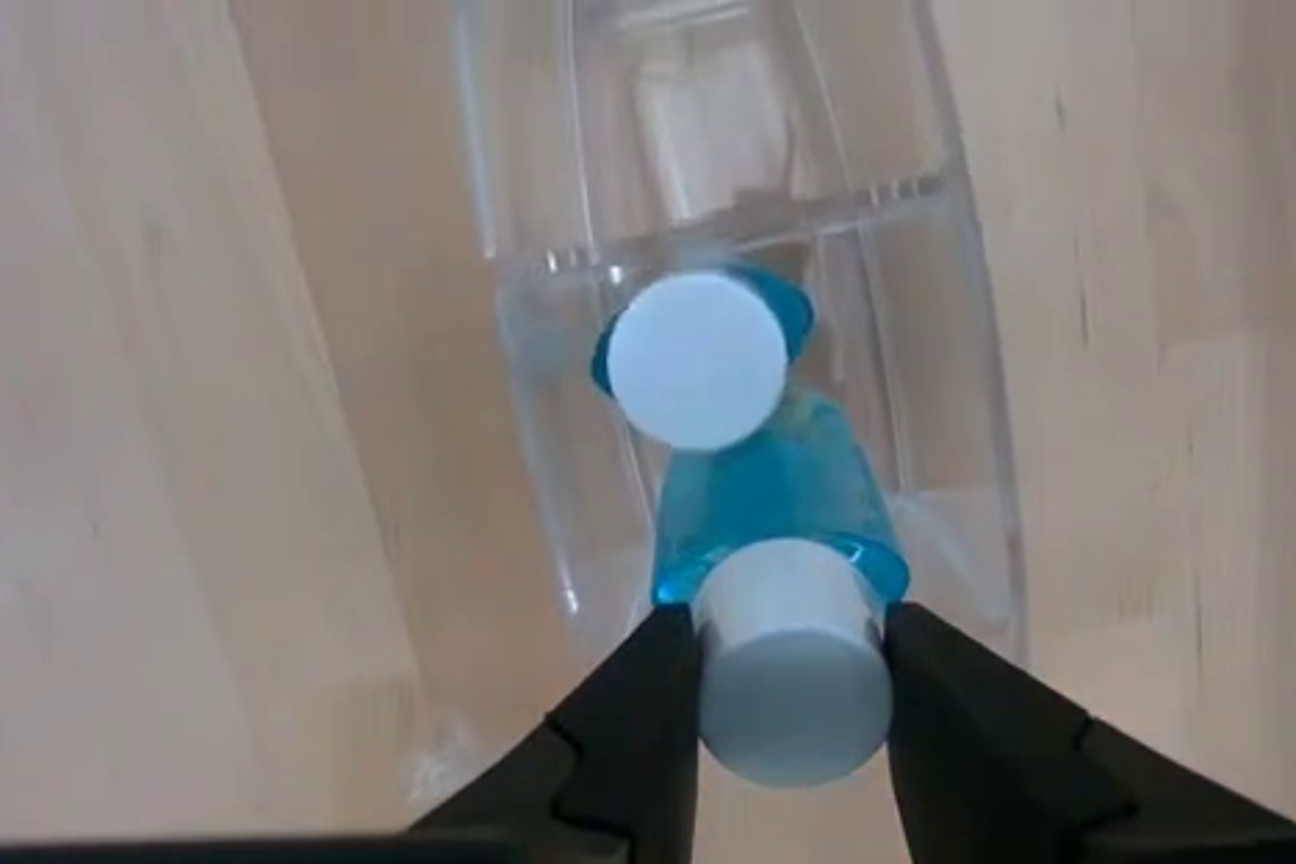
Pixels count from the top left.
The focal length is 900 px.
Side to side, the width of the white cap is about 2.2 cm.
